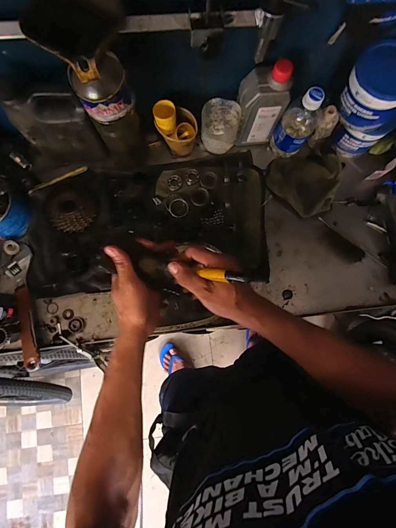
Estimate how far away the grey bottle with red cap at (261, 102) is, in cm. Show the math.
Edges: (265, 65), (258, 144)
Real span ≈ 14.5 cm
Span in the image = √((265 - 258)² + (144 - 65)²) = 79 px
Focal length ≈ 300 px
Distance = focal length · real span / span in the image = 300 · 14.5 / 79 = 55.1 cm
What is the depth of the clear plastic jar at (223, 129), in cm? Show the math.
Edges: (221, 98), (221, 154)
Real span ≈ 11.1 cm
Span in the image = 154 - 98 = 56 px
Distance = focal length · real span / span in the image = 300 · 11.1 / 56 = 59.5 cm
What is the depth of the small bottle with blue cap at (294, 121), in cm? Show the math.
Edges: (320, 87), (278, 155)
Real span ≈ 14.9 cm
Span in the image = √((320 - 278)² + (155 - 87)²) = 80 px
Distance = focal length · real span / span in the image = 300 · 14.9 / 80 = 55.9 cm
